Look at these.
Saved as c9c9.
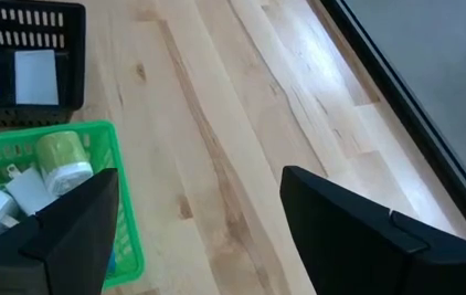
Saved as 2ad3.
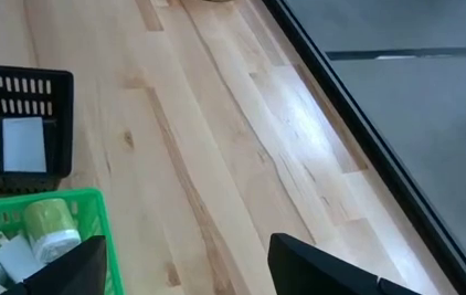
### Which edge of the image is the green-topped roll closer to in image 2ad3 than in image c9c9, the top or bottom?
Bottom.

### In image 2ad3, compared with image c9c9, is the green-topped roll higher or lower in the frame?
Lower.

